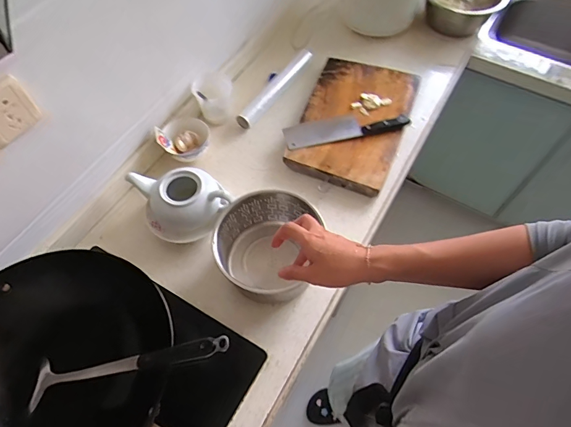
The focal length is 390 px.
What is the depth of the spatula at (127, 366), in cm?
55.4
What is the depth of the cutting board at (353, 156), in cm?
97.3
